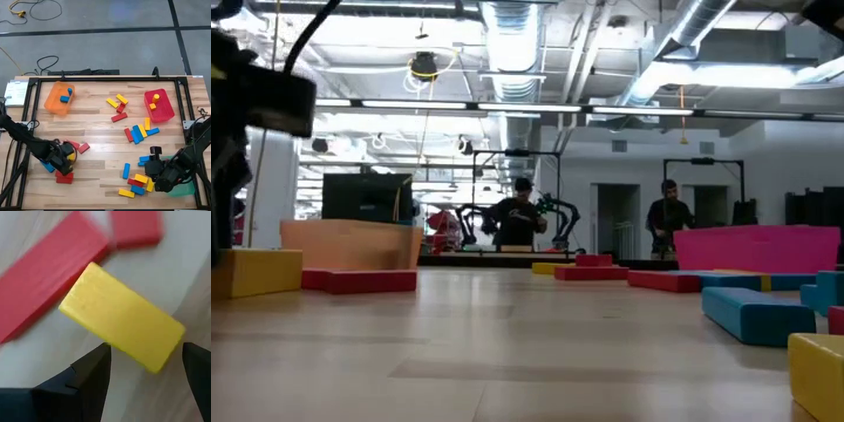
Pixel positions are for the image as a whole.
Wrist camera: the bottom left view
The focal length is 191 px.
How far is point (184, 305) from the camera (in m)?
0.129
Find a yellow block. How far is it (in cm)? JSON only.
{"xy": [120, 316], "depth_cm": 9.5}
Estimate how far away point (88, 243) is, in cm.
10.6
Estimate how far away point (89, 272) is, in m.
0.092
